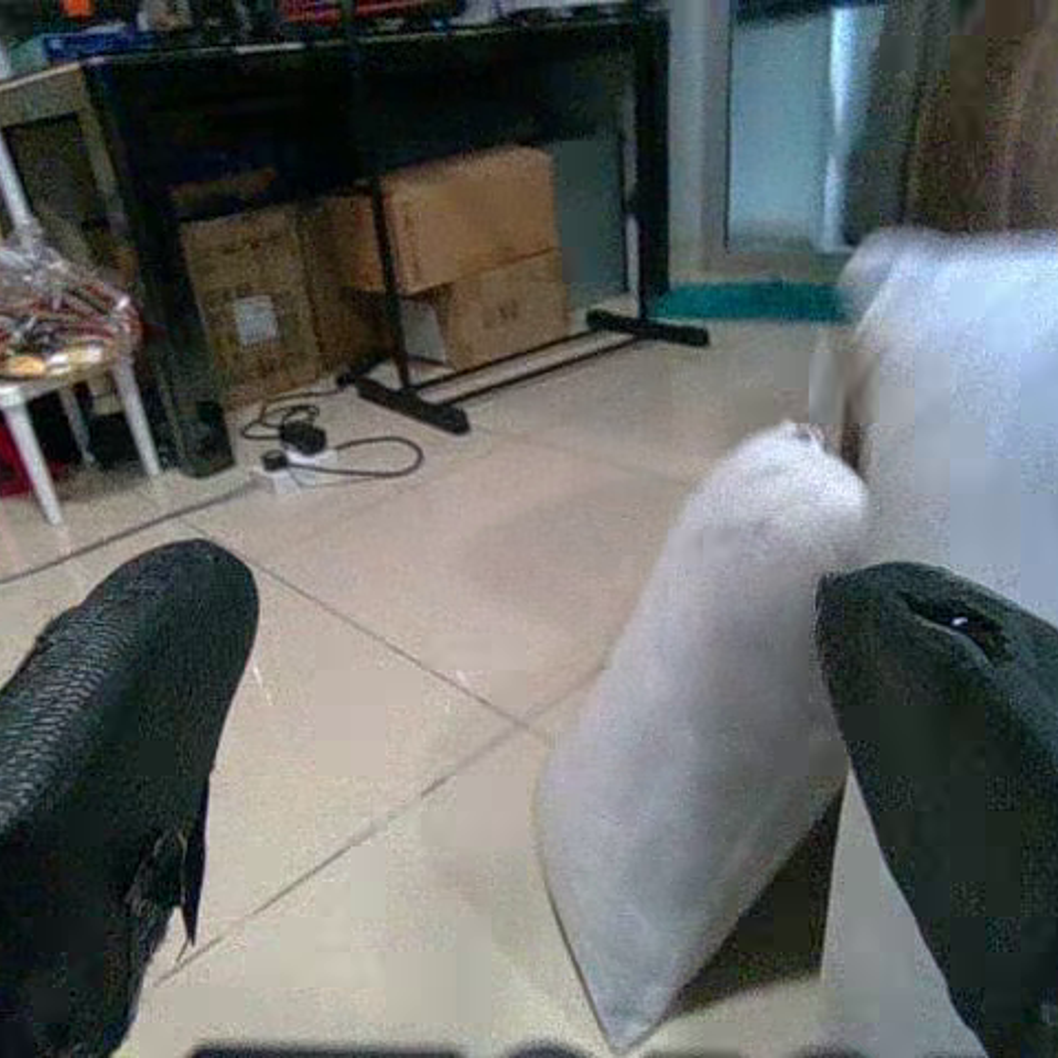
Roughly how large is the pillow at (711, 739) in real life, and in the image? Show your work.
Real span ≈ 39.1 cm
Edges: (583, 977), (855, 476)
Span in the image = sqrt((855 - 583)^2 + (977 - 476)^2) = 570 px
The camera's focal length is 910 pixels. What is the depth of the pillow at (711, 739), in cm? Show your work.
Depth = focal length * real span / span in the image = 910 * 39.1 / 570 = 62.4 cm
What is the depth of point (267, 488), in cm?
152.6
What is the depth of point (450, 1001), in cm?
66.3
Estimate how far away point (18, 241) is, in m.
1.373
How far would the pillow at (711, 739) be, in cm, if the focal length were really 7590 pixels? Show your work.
Depth = focal length * real span / span in the image = 7590 * 39.1 / 570 = 520.6 cm
